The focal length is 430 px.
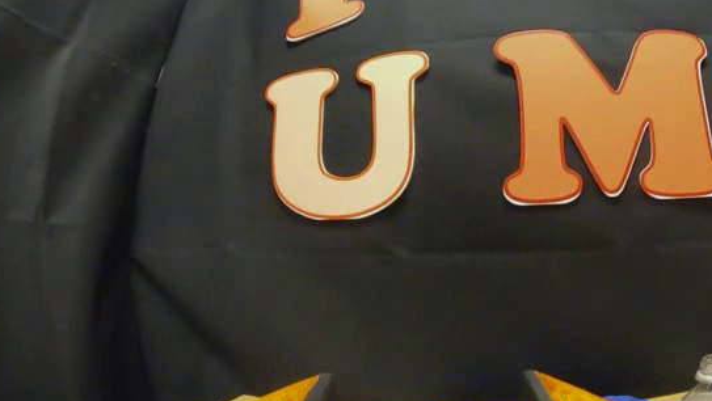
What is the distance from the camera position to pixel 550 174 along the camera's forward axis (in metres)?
0.541

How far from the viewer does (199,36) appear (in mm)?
871

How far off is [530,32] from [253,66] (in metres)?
0.534

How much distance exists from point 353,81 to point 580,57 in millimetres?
379

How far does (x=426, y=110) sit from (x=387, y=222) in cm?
20.5

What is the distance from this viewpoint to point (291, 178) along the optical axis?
706 millimetres

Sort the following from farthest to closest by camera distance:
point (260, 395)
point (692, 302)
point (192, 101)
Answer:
point (192, 101)
point (260, 395)
point (692, 302)

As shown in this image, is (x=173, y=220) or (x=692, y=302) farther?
(x=173, y=220)

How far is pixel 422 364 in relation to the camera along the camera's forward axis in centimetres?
58.5

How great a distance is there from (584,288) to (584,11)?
51.1 cm

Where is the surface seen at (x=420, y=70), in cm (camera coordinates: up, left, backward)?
(24.1, -9.9, -64.6)

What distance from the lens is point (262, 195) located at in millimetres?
722

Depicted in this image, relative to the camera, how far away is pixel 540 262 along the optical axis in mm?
536

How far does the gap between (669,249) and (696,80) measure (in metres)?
0.309

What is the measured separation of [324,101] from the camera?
0.712 metres

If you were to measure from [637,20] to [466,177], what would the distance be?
1.412ft

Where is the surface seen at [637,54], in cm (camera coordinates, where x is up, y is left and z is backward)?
(26.5, -42.8, -50.7)

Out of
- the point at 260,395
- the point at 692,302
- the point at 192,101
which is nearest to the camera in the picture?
the point at 692,302

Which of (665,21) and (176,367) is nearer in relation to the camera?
(665,21)

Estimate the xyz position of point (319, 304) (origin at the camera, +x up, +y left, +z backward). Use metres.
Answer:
(-0.189, 0.063, -0.654)

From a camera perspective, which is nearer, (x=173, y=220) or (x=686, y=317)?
(x=686, y=317)

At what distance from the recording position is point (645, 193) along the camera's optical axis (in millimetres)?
487

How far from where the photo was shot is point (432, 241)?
1.956 feet
